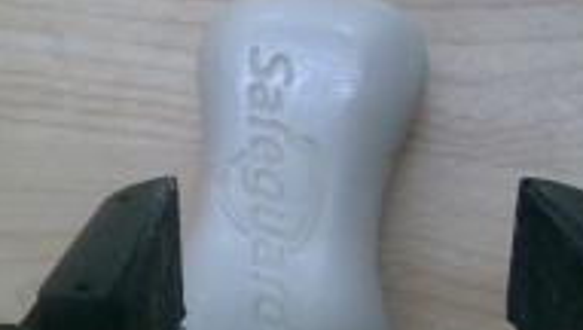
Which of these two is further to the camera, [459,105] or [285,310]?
[459,105]

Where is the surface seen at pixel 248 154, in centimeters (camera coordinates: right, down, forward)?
(-0.9, -0.2, 13.6)

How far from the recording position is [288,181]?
13.3cm

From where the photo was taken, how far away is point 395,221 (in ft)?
0.511

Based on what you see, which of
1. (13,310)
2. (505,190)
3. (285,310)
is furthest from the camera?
(13,310)

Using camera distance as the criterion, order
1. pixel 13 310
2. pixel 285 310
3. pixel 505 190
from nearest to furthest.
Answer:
pixel 285 310, pixel 505 190, pixel 13 310

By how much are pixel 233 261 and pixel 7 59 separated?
3.90 inches

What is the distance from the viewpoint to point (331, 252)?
5.19 inches

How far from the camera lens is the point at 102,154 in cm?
17.5

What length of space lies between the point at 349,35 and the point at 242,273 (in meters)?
0.054

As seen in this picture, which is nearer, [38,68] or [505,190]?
[505,190]

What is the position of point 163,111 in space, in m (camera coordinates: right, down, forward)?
(-0.033, -0.014, 0.173)

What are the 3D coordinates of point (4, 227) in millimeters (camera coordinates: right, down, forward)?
(-77, 17, 178)

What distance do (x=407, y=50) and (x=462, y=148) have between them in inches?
1.07

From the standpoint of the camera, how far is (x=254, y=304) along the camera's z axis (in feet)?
0.431

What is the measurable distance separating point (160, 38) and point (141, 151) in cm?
3.0

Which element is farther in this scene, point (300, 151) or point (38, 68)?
point (38, 68)

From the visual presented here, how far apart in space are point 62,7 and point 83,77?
2.2 centimetres

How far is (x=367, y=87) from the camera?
138mm

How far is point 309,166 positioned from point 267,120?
0.013 m

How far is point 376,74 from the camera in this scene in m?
0.140

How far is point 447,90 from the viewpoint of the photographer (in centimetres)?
15.8

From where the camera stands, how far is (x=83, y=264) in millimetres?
74
